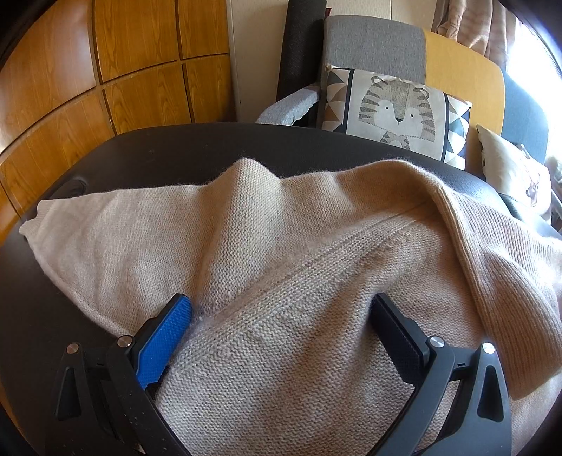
| pixel (419,218) camera depth | 13.1 centimetres |
| pixel (414,161) range from camera | 22.0 centimetres |
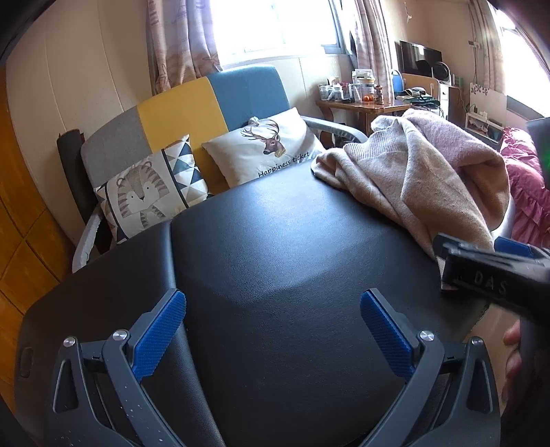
| pixel (402,102) camera depth | 110.3 centimetres |
| pixel (282,68) range from camera | 109.5 centimetres |
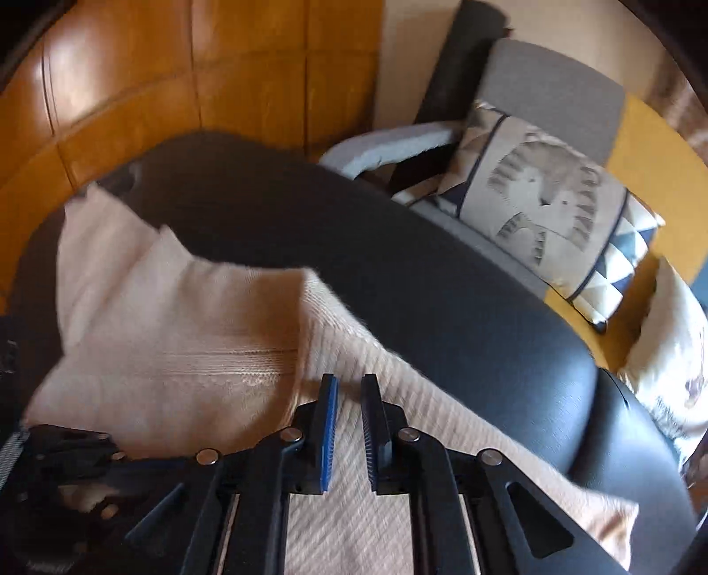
| pixel (330,126) camera depth | 87.6 centimetres |
| pixel (210,181) range from camera | 27.3 centimetres |
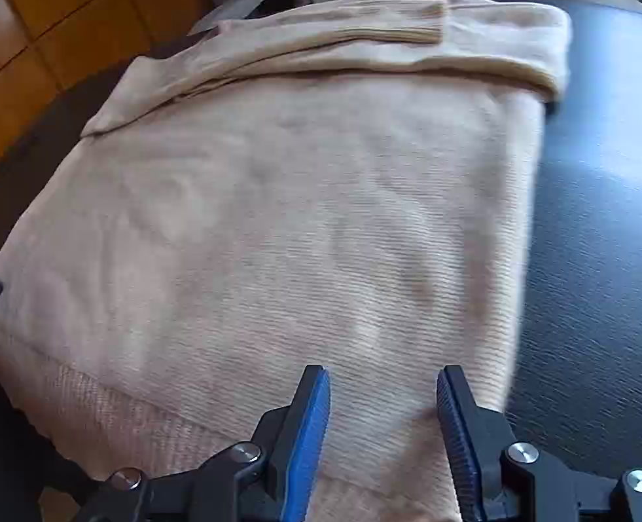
| pixel (476,101) camera depth | 21.0 centimetres |
| pixel (600,396) range from camera | 11.4 centimetres |
